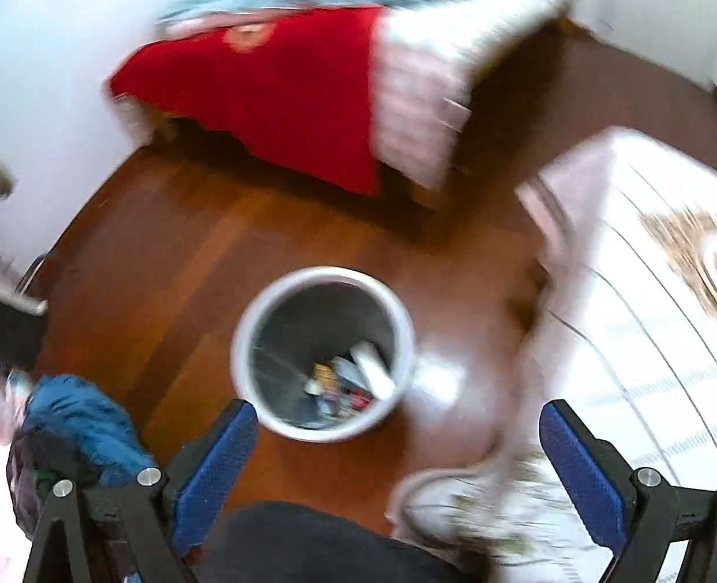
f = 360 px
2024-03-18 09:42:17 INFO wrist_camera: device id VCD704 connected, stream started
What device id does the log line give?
The device id is VCD704.

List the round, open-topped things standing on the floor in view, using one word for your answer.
Bin

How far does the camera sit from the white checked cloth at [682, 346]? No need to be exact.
about 0.21 m

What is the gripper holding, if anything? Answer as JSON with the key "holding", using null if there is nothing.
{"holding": null}

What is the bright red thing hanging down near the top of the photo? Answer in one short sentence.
It is a red blanket draped over the end of a bed.

